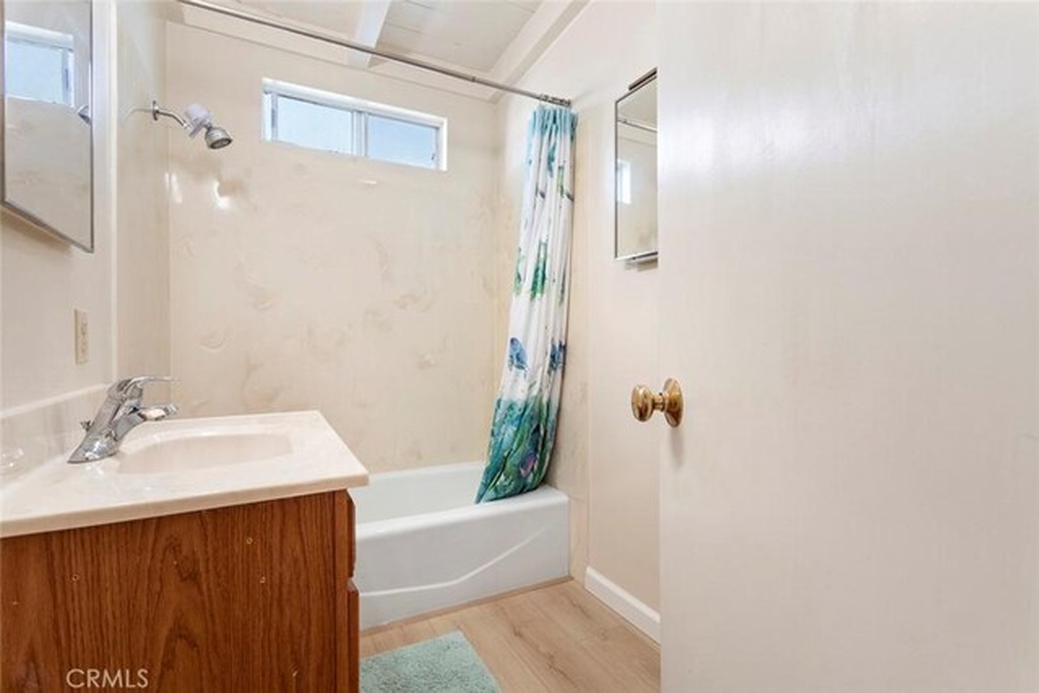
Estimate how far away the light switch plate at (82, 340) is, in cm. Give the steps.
Edge pixels: (81, 310), (81, 364)
True span ≈ 12.6 cm
Span in pixels = 364 - 310 = 54 px
Focal length ≈ 450 px
Depth = focal length × true span / span in pixels = 450 × 12.6 / 54 = 105.0 cm
